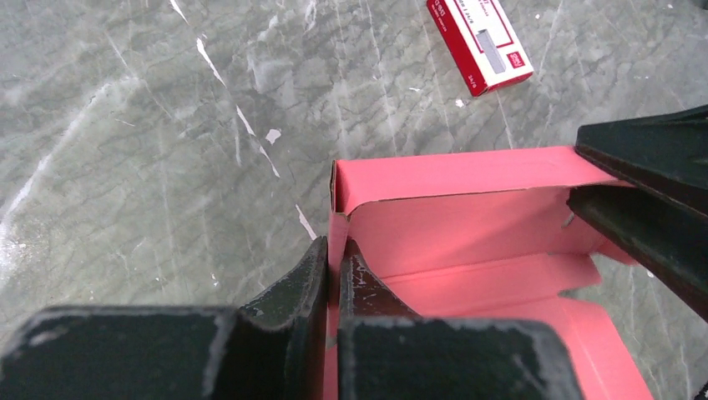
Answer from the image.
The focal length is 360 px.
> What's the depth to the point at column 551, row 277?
7.7 in from the camera.
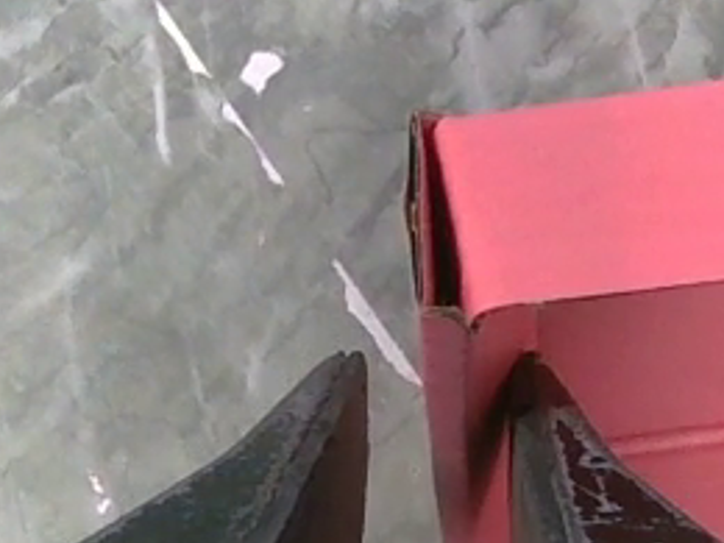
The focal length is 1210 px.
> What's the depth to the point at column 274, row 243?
7.8 in from the camera.
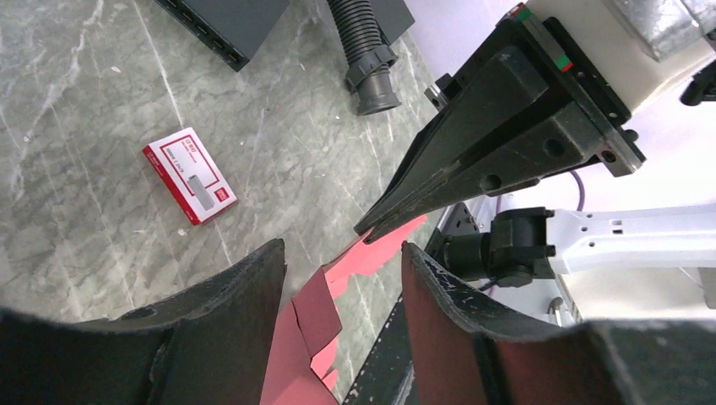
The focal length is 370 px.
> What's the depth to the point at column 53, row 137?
9.3 in from the camera.
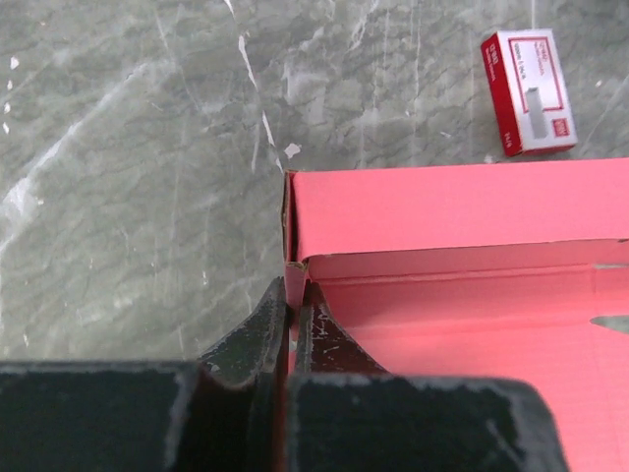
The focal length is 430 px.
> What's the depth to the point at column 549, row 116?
9.1 in from the camera.
